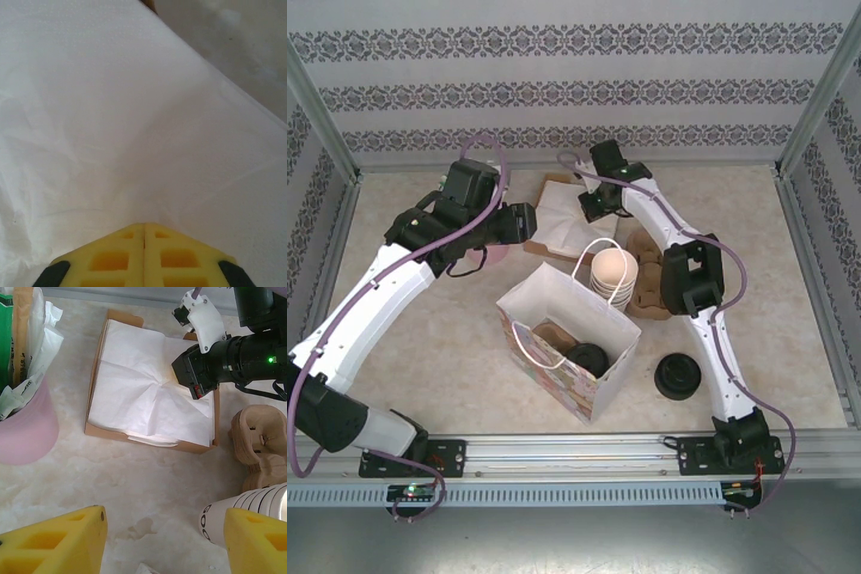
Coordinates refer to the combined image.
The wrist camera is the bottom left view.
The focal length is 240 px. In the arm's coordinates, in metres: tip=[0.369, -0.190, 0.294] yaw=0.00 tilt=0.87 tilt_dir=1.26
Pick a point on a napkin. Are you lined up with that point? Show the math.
Napkin: at (138, 388)
Spot straight below the gripper: (97, 519)
Error right in the image ≈ 0.037 m
Error up in the image ≈ 0.196 m
Image right, in the arm's axes = (cos(yaw), sin(yaw)) = (cos(0.00), sin(0.00)) = (1.000, 0.000)
Image up, in the arm's axes = (-sin(yaw), cos(yaw)) = (0.000, 1.000)
Move = error right × image right + error up × image up = 0.037 × (1.000, 0.000) + 0.196 × (0.000, 1.000) = (0.037, 0.196) m
Goal = tip + move = (0.369, -0.190) + (0.037, 0.196) = (0.406, 0.006) m
Distance to move = √(0.037² + 0.196²) = 0.199 m
Lined up (within 0.02 m)? 0.199 ≥ 0.02, so no
